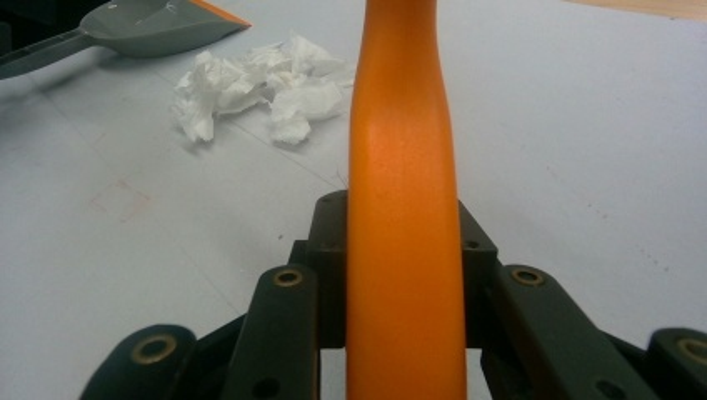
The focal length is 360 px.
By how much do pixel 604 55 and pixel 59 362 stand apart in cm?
40.7

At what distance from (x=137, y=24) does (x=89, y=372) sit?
44.2 cm

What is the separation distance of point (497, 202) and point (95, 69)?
0.439 meters

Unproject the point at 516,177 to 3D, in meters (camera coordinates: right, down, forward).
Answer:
(0.097, -0.013, 0.215)

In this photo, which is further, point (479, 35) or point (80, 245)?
point (479, 35)

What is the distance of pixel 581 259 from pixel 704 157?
4.15 inches

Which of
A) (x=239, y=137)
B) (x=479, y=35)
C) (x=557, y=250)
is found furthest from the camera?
(x=479, y=35)

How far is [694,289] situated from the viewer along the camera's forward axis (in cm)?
15.9

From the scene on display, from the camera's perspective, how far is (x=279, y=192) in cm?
23.7

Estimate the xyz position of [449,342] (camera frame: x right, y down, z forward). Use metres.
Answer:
(0.017, 0.025, 0.064)

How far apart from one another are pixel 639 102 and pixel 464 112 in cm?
11.3

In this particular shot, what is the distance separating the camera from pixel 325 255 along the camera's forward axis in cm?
7.7

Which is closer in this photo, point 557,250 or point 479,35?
point 557,250

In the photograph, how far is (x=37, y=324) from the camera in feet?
0.654

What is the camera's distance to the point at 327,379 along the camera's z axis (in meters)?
0.158

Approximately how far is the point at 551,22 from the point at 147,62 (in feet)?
1.323

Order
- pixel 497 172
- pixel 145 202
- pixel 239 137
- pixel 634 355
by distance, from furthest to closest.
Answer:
pixel 239 137, pixel 145 202, pixel 497 172, pixel 634 355

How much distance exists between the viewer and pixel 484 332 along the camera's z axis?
7.7cm

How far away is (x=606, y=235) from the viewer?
18.2 centimetres

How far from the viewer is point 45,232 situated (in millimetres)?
245

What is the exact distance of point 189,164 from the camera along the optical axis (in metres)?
0.270

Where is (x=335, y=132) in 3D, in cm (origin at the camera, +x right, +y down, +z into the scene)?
(-1.2, -4.9, 26.7)

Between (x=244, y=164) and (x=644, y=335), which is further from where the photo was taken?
(x=244, y=164)
